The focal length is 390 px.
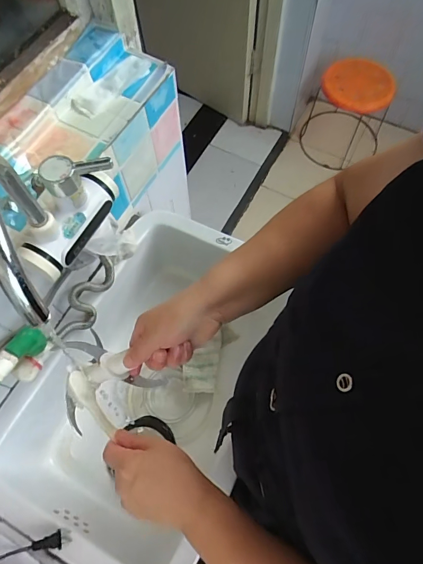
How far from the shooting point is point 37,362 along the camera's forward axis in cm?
62.6

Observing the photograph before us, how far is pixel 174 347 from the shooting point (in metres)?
0.413

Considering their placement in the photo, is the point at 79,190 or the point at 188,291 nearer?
the point at 188,291

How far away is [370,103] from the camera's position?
142.2cm

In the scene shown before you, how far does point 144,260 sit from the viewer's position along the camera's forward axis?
3.084ft

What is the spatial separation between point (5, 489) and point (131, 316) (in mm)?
435

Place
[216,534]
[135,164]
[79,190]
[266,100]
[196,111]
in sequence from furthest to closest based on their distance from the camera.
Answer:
[196,111]
[266,100]
[135,164]
[79,190]
[216,534]

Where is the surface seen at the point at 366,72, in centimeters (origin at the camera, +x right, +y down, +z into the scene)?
(60.8, -82.3, 151.6)

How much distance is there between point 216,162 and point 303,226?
4.661 feet

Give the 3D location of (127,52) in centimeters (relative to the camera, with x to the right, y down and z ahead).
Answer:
(-15.3, -41.9, 70.2)

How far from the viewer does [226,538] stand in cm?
32.9

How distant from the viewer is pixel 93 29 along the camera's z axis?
669 millimetres

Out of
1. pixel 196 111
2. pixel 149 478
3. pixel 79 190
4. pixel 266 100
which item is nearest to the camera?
pixel 149 478

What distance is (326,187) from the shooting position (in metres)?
0.410

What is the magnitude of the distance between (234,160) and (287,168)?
0.242m

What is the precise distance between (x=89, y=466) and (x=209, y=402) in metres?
0.279

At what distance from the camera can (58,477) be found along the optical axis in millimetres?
765

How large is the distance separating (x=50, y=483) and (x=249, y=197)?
128.1cm

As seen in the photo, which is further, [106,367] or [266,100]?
[266,100]

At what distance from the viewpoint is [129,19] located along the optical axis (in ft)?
2.268

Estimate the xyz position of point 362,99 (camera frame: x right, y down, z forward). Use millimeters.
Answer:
(558, -675, 1424)

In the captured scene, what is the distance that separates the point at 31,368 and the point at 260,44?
1417mm

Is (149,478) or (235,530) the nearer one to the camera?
(235,530)
